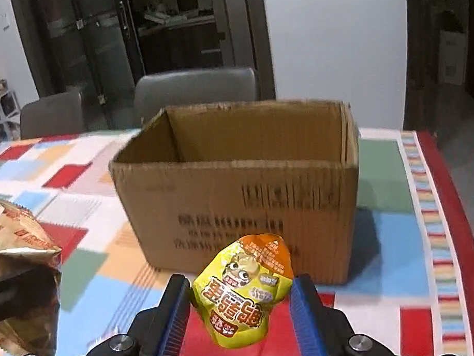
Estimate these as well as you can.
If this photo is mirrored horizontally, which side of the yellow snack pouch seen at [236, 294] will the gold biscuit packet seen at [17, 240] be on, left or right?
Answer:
Right.
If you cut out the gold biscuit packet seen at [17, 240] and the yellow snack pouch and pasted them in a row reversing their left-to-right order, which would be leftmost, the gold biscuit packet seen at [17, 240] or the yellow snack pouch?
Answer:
The yellow snack pouch.
